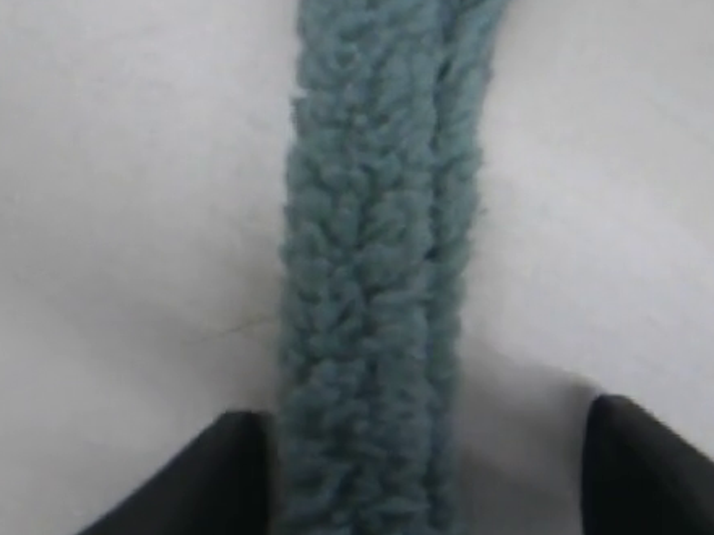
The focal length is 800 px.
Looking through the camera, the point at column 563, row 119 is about 0.13 m away.
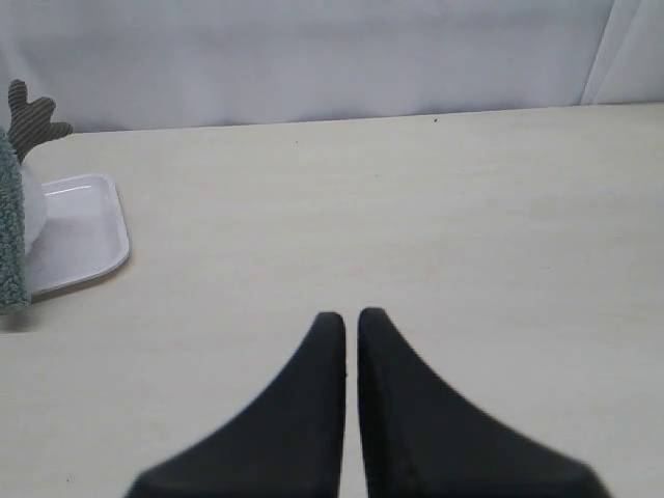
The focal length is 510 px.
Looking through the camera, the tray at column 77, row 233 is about 0.49 m away.
